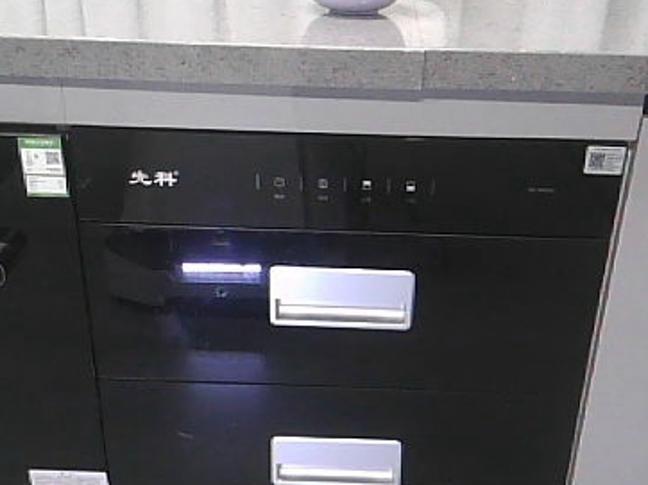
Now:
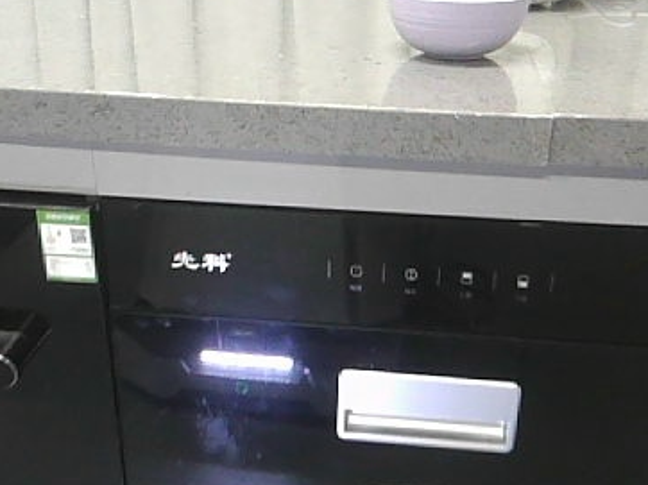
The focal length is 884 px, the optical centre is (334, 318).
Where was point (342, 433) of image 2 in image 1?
[275, 320]
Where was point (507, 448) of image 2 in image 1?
[406, 326]
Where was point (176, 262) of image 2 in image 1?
[133, 179]
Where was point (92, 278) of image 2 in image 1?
[64, 193]
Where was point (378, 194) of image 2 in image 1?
[293, 117]
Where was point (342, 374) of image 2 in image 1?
[272, 270]
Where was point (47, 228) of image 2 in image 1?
[26, 152]
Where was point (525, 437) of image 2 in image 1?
[420, 316]
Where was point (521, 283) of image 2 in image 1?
[409, 188]
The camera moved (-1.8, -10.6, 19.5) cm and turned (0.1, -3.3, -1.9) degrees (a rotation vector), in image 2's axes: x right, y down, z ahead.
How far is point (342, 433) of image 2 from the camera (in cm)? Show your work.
Match in image 1: (275, 320)
Lens distortion: small
Without the rotation = (275, 320) rotated by (-0.1, 3.3, 1.9) degrees = (326, 320)
Shift in y = 320 - 433 = -113 px
Pixels from centre = 320 - 318 = 2 px
Depth = (focal length * move down - pixels from centre * move ahead) / shift = (884 * (-10.6) - 2 * 19.5) / (-113) = (-9370.4 - 39) / (-113) = -9409.4 / (-113) = 83.3 cm
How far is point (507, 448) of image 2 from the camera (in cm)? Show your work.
Match in image 1: (406, 326)
Lens distortion: small
Without the rotation = (406, 326) rotated by (-0.1, 3.3, 1.9) degrees = (457, 331)
Shift in y = 331 - 448 = -117 px
Pixels from centre = 331 - 318 = 13 px
Depth = (focal length * move down - pixels from centre * move ahead) / shift = (884 * (-10.6) - 13 * 19.5) / (-117) = (-9370.4 - 253.5) / (-117) = -9623.9 / (-117) = 82.3 cm
